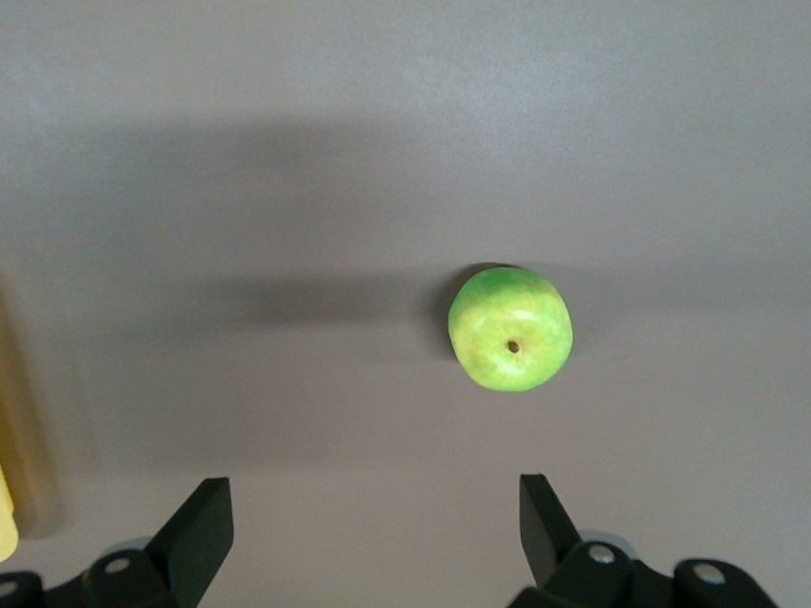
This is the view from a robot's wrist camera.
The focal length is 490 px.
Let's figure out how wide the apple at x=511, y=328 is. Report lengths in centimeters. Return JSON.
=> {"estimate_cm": 7.6}
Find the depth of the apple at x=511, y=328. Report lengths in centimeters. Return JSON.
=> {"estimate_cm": 30.2}
